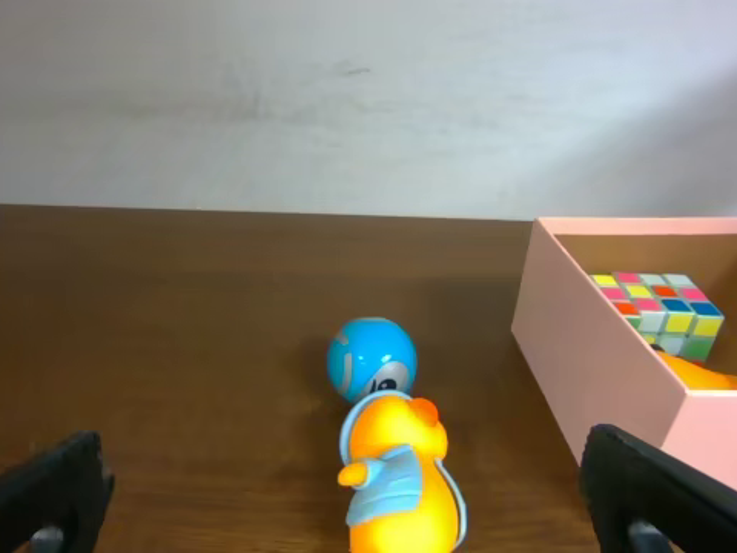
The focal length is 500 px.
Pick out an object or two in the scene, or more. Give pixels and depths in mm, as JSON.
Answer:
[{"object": "container", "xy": [594, 369], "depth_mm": 290}, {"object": "pale wall", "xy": [349, 92], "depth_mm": 565}, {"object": "ball", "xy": [372, 357], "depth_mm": 313}, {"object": "duck", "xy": [395, 467], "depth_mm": 239}]

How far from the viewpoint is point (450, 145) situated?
590mm

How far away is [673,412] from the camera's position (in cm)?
22.3

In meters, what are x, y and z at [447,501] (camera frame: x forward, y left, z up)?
(0.236, -0.037, -0.106)

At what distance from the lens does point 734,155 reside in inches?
22.99

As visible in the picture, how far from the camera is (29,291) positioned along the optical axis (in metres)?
0.46

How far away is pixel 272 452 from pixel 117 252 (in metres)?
0.34

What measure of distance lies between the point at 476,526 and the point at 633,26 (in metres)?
0.51

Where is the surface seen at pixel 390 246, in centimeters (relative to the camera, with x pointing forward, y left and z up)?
(56.0, -2.4, 3.3)

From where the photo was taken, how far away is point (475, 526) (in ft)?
0.89

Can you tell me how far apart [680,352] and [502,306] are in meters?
0.14

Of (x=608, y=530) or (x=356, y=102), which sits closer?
(x=608, y=530)

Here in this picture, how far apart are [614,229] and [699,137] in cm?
30.2

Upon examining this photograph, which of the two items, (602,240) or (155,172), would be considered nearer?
(602,240)

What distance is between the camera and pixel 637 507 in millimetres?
80

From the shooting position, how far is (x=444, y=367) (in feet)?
1.26

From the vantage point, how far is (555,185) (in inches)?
24.00

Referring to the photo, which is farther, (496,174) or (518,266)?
(496,174)
